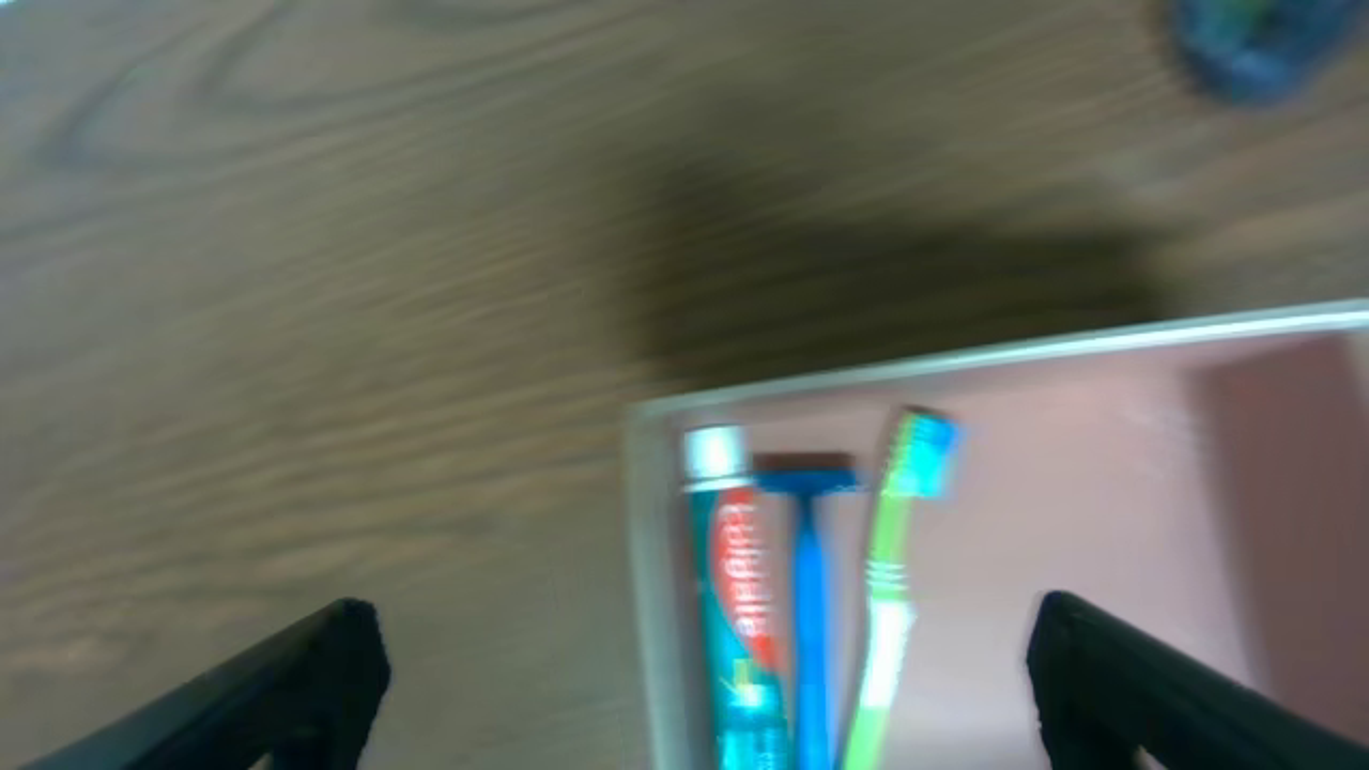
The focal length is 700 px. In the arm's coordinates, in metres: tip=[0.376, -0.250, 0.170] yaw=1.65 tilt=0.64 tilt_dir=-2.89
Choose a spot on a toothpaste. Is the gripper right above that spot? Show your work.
Toothpaste: at (749, 728)
Going straight down, the gripper lands at: (740, 557)
Gap right in the picture: about 0.002 m
Gap up in the picture: about -0.059 m
Picture right, in the arm's axes = (cos(yaw), sin(yaw)) = (cos(1.65), sin(1.65)) = (-0.079, 0.997)
Picture up, in the arm's axes = (-sin(yaw), cos(yaw)) = (-0.997, -0.079)
Move = gap right * picture right + gap up * picture up = 0.002 * (-0.079, 0.997) + (-0.059) * (-0.997, -0.079) = (0.059, 0.007) m
Goal = tip + move = (0.376, -0.250) + (0.059, 0.007) = (0.435, -0.243) m
Distance to move = sqrt(0.059^2 + 0.007^2) = 0.059 m
Lined up (within 0.02 m)? 0.059 >= 0.02, so no
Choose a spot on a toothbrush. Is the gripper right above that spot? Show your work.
Toothbrush: at (925, 430)
Going straight down, the gripper lands at: (740, 557)
Gap right in the picture: about 0.069 m
Gap up in the picture: about 0.047 m
Picture right, in the arm's axes = (cos(yaw), sin(yaw)) = (cos(1.65), sin(1.65)) = (-0.079, 0.997)
Picture up, in the arm's axes = (-sin(yaw), cos(yaw)) = (-0.997, -0.079)
Move = gap right * picture right + gap up * picture up = 0.069 * (-0.079, 0.997) + 0.047 * (-0.997, -0.079) = (-0.052, 0.065) m
Goal = tip + move = (0.376, -0.250) + (-0.052, 0.065) = (0.324, -0.185) m
Distance to move = sqrt((-0.052)^2 + 0.065^2) = 0.083 m
Lined up (within 0.02 m)? 0.083 >= 0.02, so no
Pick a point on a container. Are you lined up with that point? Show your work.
Container: at (1162, 480)
Going straight down, the gripper lands at: (740, 557)
Gap right in the picture: about 0.153 m
Gap up in the picture: about 0.028 m
Picture right, in the arm's axes = (cos(yaw), sin(yaw)) = (cos(1.65), sin(1.65)) = (-0.079, 0.997)
Picture up, in the arm's axes = (-sin(yaw), cos(yaw)) = (-0.997, -0.079)
Move = gap right * picture right + gap up * picture up = 0.153 * (-0.079, 0.997) + 0.028 * (-0.997, -0.079) = (-0.040, 0.150) m
Goal = tip + move = (0.376, -0.250) + (-0.040, 0.150) = (0.336, -0.100) m
Distance to move = sqrt((-0.040)^2 + 0.150^2) = 0.155 m
Lined up (within 0.02 m)? 0.155 >= 0.02, so no
